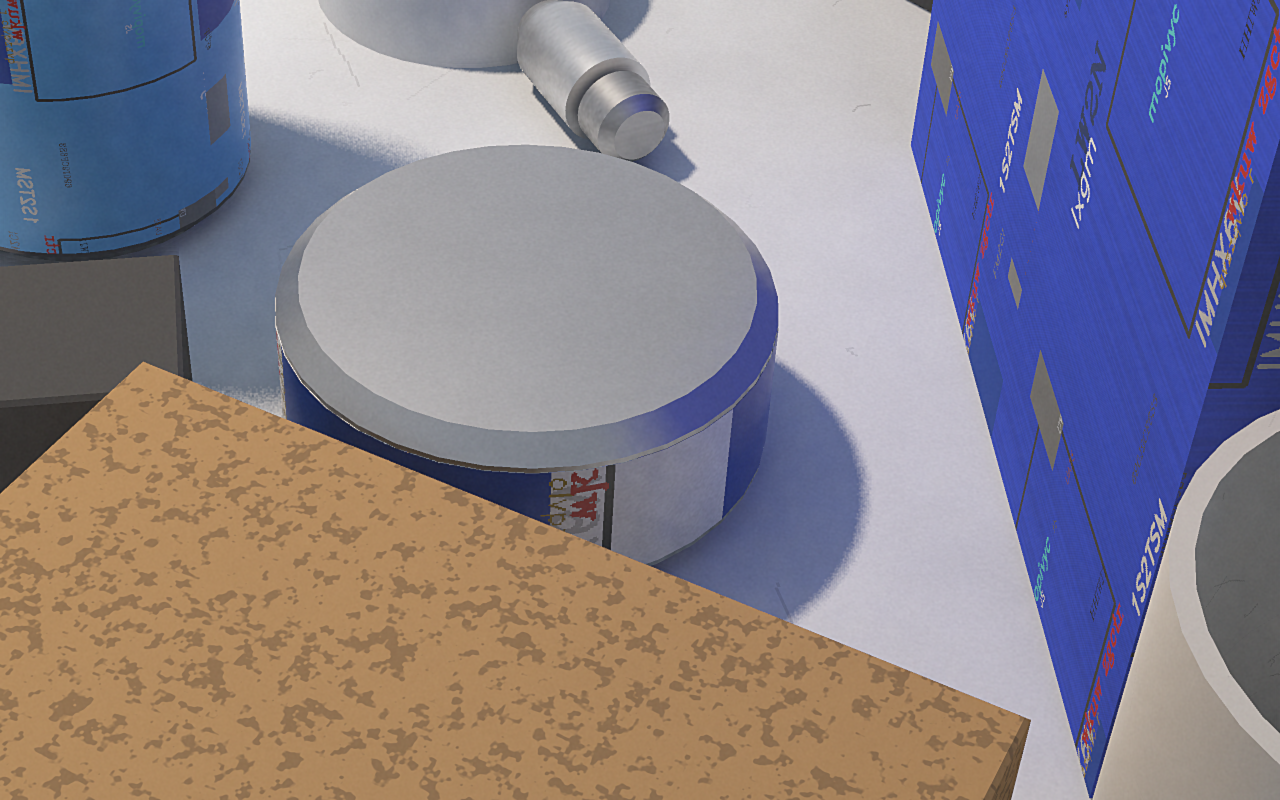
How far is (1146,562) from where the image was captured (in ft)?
1.03

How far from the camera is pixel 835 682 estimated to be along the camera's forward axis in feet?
1.00

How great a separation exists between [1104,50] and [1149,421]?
0.191 feet

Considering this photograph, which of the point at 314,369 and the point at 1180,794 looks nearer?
the point at 1180,794

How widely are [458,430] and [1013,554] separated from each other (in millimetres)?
100

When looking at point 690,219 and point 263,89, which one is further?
point 263,89

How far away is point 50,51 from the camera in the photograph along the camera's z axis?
39.4 cm

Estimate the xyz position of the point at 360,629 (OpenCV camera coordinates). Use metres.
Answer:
(-0.039, 0.032, 0.309)

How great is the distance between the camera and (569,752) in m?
0.29

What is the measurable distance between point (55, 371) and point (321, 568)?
0.07m

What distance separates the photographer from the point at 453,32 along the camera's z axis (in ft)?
1.57

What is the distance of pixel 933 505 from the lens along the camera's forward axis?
390 millimetres

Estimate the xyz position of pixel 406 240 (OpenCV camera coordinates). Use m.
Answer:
(-0.040, -0.027, 0.382)

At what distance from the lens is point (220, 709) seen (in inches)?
11.71

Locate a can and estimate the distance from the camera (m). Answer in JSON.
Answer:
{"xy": [539, 339], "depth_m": 0.364}

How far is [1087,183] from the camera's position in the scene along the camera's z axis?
340 millimetres

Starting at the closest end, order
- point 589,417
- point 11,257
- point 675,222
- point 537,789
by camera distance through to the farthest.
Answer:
1. point 537,789
2. point 589,417
3. point 675,222
4. point 11,257

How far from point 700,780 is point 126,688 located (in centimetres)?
7.8
